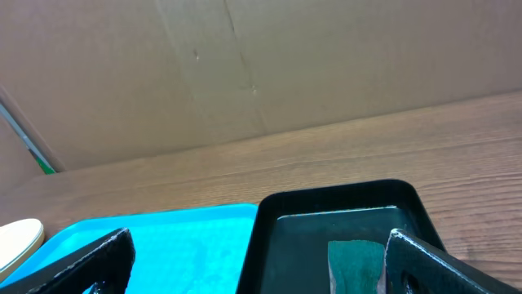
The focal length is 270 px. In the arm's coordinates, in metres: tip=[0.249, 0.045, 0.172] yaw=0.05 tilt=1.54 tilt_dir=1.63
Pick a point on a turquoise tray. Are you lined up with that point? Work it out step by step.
Turquoise tray: at (191, 241)
Where the gripper would land if it went straight down: below the picture
Offset right in the picture ≈ -0.158 m
Offset up in the picture ≈ 0.214 m
Picture right, in the arm's axes = (cos(yaw), sin(yaw)) = (cos(0.05), sin(0.05)) = (0.999, 0.050)
Picture up, in the arm's axes = (-sin(yaw), cos(yaw)) = (-0.050, 0.999)
Move = offset right · picture right + offset up · picture up = -0.158 · (0.999, 0.050) + 0.214 · (-0.050, 0.999) = (-0.169, 0.206) m
New position = tip + move = (0.249, 0.045) + (-0.169, 0.206) = (0.080, 0.251) m
Length of the move = √((-0.169)² + 0.206²) = 0.266 m
Lined up (within 0.02 m)? 0.266 ≥ 0.02, so no
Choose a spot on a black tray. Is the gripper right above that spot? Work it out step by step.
Black tray: at (307, 217)
Where the gripper would land if it went straight down: below the picture
Offset right in the picture ≈ 0.013 m
Offset up in the picture ≈ 0.210 m
Picture right, in the arm's axes = (cos(yaw), sin(yaw)) = (cos(0.05), sin(0.05)) = (0.999, 0.050)
Picture up, in the arm's axes = (-sin(yaw), cos(yaw)) = (-0.050, 0.999)
Move = offset right · picture right + offset up · picture up = 0.013 · (0.999, 0.050) + 0.210 · (-0.050, 0.999) = (0.002, 0.210) m
New position = tip + move = (0.249, 0.045) + (0.002, 0.210) = (0.251, 0.255) m
Length of the move = √(0.002² + 0.210²) = 0.210 m
Lined up (within 0.02 m)? 0.210 ≥ 0.02, so no
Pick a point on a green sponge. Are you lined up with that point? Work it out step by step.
Green sponge: at (356, 256)
Where the gripper would land if it went straight down: below the picture
Offset right in the picture ≈ 0.052 m
Offset up in the picture ≈ 0.111 m
Picture right, in the arm's axes = (cos(yaw), sin(yaw)) = (cos(0.05), sin(0.05)) = (0.999, 0.050)
Picture up, in the arm's axes = (-sin(yaw), cos(yaw)) = (-0.050, 0.999)
Move = offset right · picture right + offset up · picture up = 0.052 · (0.999, 0.050) + 0.111 · (-0.050, 0.999) = (0.046, 0.113) m
New position = tip + move = (0.249, 0.045) + (0.046, 0.113) = (0.295, 0.158) m
Length of the move = √(0.046² + 0.113²) = 0.122 m
Lined up (within 0.02 m)? 0.122 ≥ 0.02, so no
